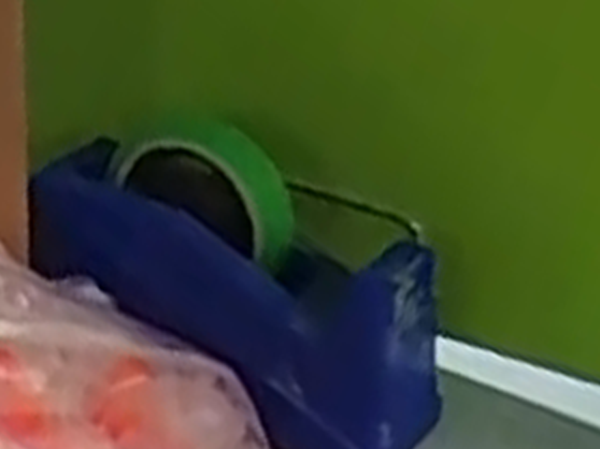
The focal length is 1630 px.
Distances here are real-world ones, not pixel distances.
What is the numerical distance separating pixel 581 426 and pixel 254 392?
18.5 cm

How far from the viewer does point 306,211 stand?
2.830 feet

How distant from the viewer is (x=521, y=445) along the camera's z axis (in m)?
0.800

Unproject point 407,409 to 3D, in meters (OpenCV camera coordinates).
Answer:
(0.050, 0.087, 0.760)

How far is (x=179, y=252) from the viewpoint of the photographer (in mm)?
765

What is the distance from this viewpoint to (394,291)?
2.420 feet

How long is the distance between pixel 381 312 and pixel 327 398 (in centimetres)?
4.9

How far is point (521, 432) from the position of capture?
31.93 inches

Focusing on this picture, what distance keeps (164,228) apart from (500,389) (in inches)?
8.21

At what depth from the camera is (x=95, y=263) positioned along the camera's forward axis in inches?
30.42

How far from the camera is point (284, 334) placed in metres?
0.756

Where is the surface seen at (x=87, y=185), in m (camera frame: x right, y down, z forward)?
(-0.102, -0.019, 0.776)

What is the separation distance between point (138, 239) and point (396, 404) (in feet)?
0.474

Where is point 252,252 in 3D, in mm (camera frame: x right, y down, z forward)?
(-22, 13, 761)

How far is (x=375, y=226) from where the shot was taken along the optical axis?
0.846 metres

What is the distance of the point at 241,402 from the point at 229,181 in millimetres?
102

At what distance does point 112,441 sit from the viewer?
668mm

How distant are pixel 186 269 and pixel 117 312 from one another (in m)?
0.038
